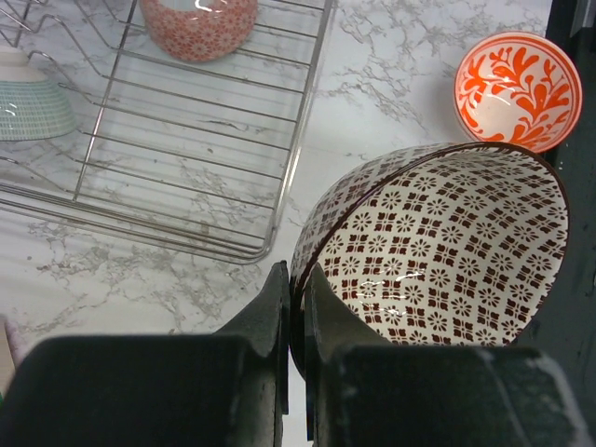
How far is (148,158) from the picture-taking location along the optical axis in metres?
0.382

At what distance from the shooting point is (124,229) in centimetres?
37.6

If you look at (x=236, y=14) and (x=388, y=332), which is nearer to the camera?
(x=388, y=332)

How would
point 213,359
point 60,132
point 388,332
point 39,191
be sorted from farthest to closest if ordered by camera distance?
1. point 39,191
2. point 60,132
3. point 388,332
4. point 213,359

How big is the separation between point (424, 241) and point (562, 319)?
284 mm

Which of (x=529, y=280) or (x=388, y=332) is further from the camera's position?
(x=388, y=332)

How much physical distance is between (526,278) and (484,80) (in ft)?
0.917

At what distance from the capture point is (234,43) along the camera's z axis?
0.356 m

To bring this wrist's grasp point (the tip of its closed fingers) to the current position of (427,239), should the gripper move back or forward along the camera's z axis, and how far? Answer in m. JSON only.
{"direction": "forward", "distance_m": 0.026}

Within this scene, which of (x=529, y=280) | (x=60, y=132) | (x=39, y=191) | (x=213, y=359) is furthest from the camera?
(x=39, y=191)

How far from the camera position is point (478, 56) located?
339 millimetres

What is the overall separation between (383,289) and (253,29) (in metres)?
0.337

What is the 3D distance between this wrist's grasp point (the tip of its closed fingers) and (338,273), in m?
0.025

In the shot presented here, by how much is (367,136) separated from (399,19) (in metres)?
0.136

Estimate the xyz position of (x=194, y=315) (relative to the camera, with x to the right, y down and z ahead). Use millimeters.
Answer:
(-111, 91, 368)

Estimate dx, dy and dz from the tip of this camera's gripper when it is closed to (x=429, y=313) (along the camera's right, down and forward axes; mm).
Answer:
(63, 25, 29)

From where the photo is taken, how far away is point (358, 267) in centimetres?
17.2

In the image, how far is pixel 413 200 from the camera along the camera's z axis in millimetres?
163

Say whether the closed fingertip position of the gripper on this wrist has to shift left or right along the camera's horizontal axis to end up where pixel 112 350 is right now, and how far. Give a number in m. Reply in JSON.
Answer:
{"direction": "left", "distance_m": 0.016}

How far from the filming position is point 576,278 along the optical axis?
14.25 inches

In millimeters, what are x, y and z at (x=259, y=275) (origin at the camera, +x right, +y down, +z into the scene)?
(-45, 51, 370)

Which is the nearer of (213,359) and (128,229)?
(213,359)

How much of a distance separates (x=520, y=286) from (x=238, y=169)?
287 mm

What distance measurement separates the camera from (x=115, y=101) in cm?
38.8

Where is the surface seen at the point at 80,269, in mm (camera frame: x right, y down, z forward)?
(-230, 46, 373)

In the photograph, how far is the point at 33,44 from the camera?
1.296ft

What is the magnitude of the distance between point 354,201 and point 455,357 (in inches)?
3.04
